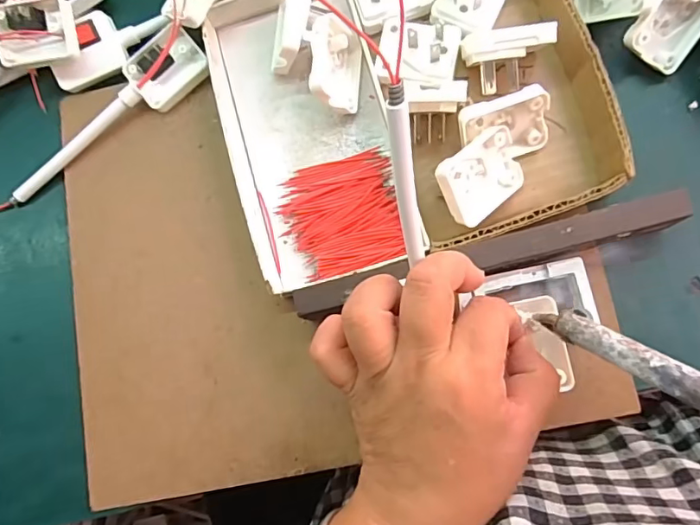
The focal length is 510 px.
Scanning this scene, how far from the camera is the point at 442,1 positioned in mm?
299

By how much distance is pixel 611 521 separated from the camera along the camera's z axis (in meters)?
0.215

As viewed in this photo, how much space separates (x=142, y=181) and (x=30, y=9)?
0.119 meters

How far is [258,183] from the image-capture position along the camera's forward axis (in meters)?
0.313

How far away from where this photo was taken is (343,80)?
30.6 centimetres

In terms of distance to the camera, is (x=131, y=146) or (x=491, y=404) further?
(x=131, y=146)

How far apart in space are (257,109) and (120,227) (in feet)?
0.375

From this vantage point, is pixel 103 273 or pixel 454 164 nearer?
pixel 454 164

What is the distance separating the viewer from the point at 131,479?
30.3 cm

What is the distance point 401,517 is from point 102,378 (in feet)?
0.650

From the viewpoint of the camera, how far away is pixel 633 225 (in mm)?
257

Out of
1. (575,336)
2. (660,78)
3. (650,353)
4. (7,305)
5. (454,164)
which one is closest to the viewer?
(650,353)

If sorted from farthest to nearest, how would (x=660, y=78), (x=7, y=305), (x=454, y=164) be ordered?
(x=7, y=305), (x=660, y=78), (x=454, y=164)

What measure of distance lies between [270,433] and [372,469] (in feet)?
0.260

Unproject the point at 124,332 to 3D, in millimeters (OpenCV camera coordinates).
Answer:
(-138, 43, 319)

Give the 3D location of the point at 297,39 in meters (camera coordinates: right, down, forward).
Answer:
(-0.030, -0.128, 0.290)

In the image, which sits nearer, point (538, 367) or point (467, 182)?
point (538, 367)

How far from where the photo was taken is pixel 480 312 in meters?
0.225

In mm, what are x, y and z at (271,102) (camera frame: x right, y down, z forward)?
(-49, -100, 319)

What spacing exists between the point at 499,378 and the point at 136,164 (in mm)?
260

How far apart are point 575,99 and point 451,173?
0.098 meters

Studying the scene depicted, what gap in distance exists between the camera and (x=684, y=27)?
28.7 centimetres

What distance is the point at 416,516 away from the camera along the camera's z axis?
219 mm
